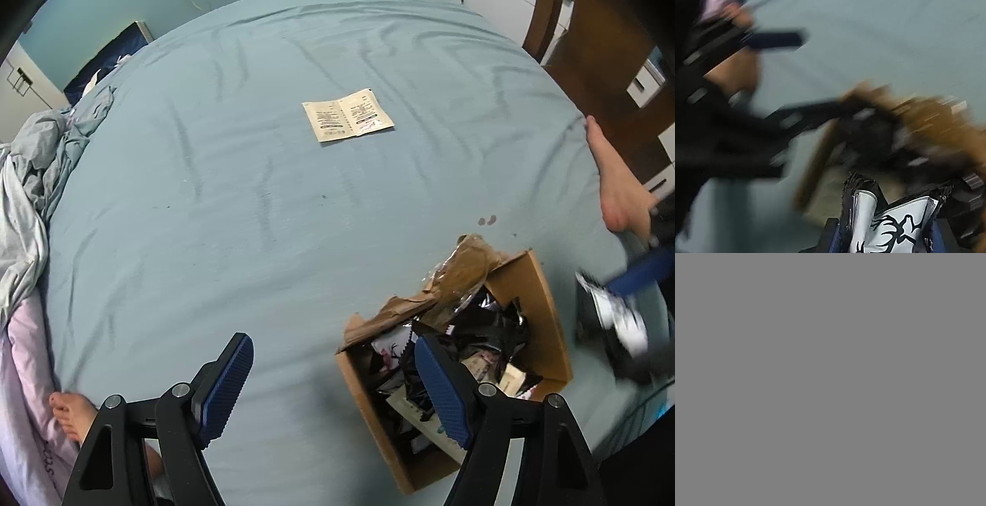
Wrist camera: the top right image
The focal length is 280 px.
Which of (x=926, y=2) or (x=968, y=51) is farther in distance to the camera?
(x=926, y=2)

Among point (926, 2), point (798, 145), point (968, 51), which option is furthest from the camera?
point (798, 145)

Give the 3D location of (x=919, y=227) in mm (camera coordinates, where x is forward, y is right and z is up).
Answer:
(110, 37, -43)

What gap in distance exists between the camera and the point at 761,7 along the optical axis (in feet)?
1.77

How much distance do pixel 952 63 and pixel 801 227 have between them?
26.9 cm

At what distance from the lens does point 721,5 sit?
1.782ft

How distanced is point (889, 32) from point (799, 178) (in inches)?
8.69

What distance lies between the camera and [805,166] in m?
0.37

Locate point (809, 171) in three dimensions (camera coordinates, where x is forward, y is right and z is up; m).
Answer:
(0.266, -0.021, -0.042)

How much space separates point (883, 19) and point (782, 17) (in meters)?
0.24

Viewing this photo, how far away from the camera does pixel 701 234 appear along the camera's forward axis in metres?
0.54

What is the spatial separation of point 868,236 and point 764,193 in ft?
1.08

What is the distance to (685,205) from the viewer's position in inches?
6.04

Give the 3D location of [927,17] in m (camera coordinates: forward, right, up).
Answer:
(0.302, 0.110, 0.132)

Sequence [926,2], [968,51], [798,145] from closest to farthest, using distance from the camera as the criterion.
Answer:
[968,51] → [926,2] → [798,145]

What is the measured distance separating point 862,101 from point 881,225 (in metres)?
0.10

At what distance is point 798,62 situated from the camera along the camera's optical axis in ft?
1.43

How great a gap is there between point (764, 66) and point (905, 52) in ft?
0.94

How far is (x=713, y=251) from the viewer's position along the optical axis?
19.21 inches

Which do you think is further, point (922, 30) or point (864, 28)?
point (864, 28)

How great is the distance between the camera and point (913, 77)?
294 millimetres

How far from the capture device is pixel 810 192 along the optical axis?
266 millimetres
